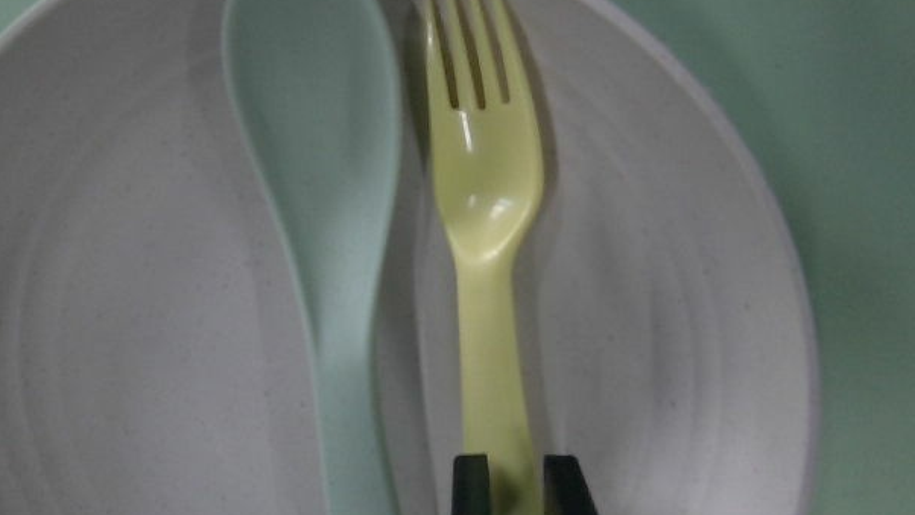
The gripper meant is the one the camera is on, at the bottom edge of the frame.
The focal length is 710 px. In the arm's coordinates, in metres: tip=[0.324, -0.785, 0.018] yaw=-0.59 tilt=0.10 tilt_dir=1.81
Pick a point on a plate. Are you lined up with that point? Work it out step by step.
Plate: pixel (146, 438)
Where the gripper would land: (514, 500)
Gap right in the image ≈ -0.091 m
Gap up in the image ≈ 0.011 m
Image right, in the arm's axes = (cos(yaw), sin(yaw)) = (cos(-0.59), sin(-0.59)) = (0.831, -0.556)
Image up, in the arm's axes = (-sin(yaw), cos(yaw)) = (0.556, 0.831)
Move = gap right × image right + gap up × image up = -0.091 × (0.831, -0.556) + 0.011 × (0.556, 0.831) = (-0.070, 0.060) m
Target = tip + move = (0.324, -0.785) + (-0.070, 0.060) = (0.254, -0.725) m
Distance to move = √((-0.070)² + 0.060²) = 0.092 m
Lined up (within 0.02 m)? 0.092 ≥ 0.02, so no
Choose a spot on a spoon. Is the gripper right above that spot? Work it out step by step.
Spoon: pixel (309, 50)
Where the gripper would land: (514, 500)
Gap right in the image ≈ -0.043 m
Gap up in the image ≈ 0.101 m
Image right, in the arm's axes = (cos(yaw), sin(yaw)) = (cos(-0.59), sin(-0.59)) = (0.831, -0.556)
Image up, in the arm's axes = (-sin(yaw), cos(yaw)) = (0.556, 0.831)
Move = gap right × image right + gap up × image up = -0.043 × (0.831, -0.556) + 0.101 × (0.556, 0.831) = (0.020, 0.108) m
Target = tip + move = (0.324, -0.785) + (0.020, 0.108) = (0.344, -0.677) m
Distance to move = √(0.020² + 0.108²) = 0.110 m
Lined up (within 0.02 m)? 0.110 ≥ 0.02, so no
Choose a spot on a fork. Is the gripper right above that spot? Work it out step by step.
Fork: pixel (487, 160)
Where the gripper would land: (514, 500)
Gap right in the image ≈ -0.004 m
Gap up in the image ≈ 0.077 m
Image right, in the arm's axes = (cos(yaw), sin(yaw)) = (cos(-0.59), sin(-0.59)) = (0.831, -0.556)
Image up, in the arm's axes = (-sin(yaw), cos(yaw)) = (0.556, 0.831)
Move = gap right × image right + gap up × image up = -0.004 × (0.831, -0.556) + 0.077 × (0.556, 0.831) = (0.039, 0.066) m
Target = tip + move = (0.324, -0.785) + (0.039, 0.066) = (0.363, -0.719) m
Distance to move = √(0.039² + 0.066²) = 0.077 m
Lined up (within 0.02 m)? 0.077 ≥ 0.02, so no
